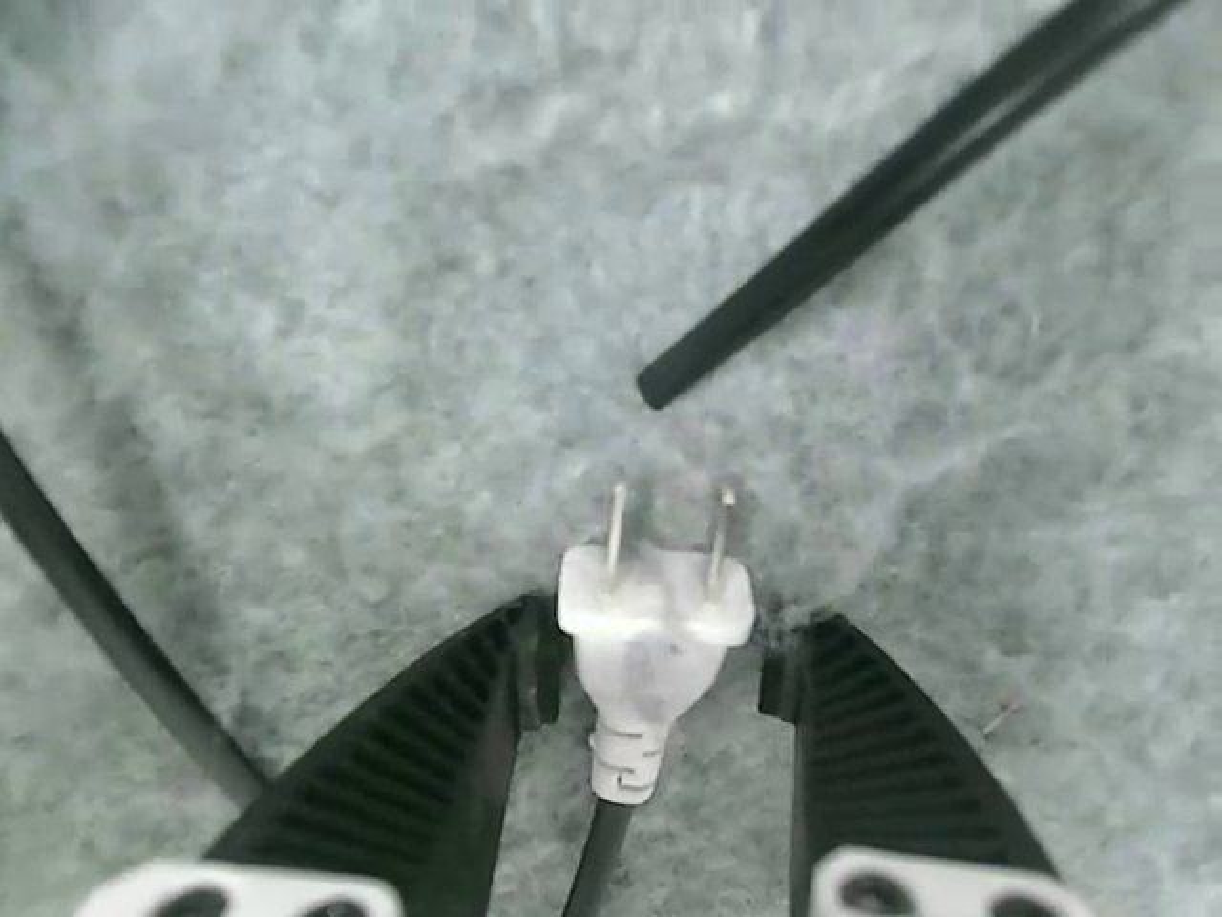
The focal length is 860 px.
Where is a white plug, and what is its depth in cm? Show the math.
Location: (655, 619)
Edges: (576, 654), (752, 620)
Size in pixels = √((752 − 576)² + (654 − 620)²) = 179 px
Actual size ≈ 2.3 cm
Depth = focal length × actual size / size in pixels = 860 × 2.3 / 179 = 11.1 cm
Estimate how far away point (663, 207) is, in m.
0.098
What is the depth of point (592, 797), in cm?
13.6
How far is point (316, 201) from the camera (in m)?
0.093
